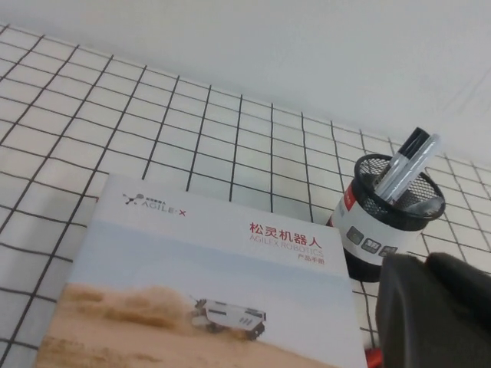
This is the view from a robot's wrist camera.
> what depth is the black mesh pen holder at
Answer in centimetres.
43.5 cm
